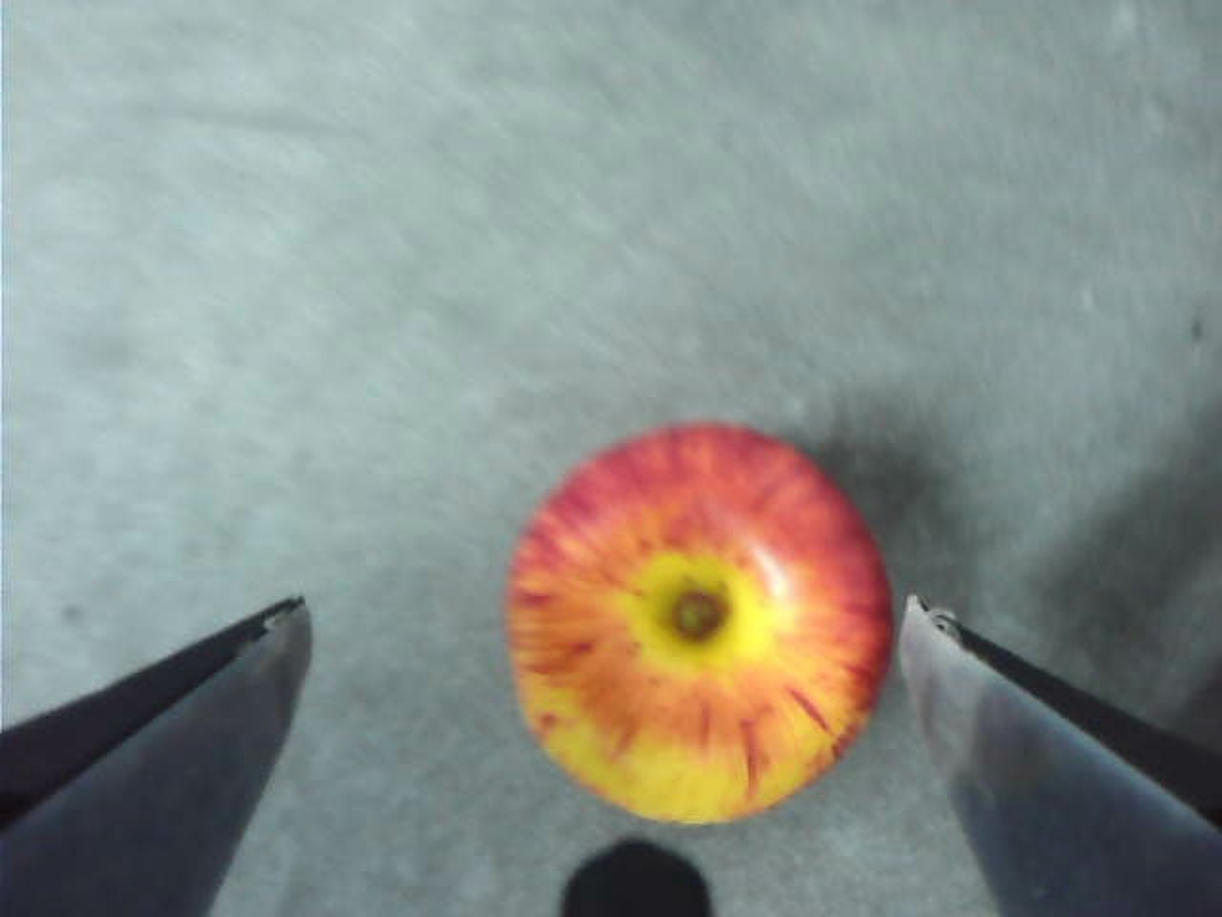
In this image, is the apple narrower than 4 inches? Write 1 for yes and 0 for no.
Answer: 1
